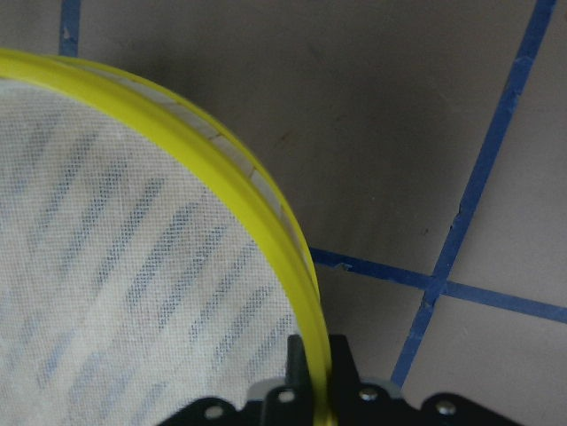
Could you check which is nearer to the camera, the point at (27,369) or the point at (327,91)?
The point at (27,369)
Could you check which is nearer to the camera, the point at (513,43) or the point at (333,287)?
The point at (513,43)
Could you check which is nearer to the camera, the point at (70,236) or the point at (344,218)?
The point at (70,236)
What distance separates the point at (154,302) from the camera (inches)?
6.8 inches
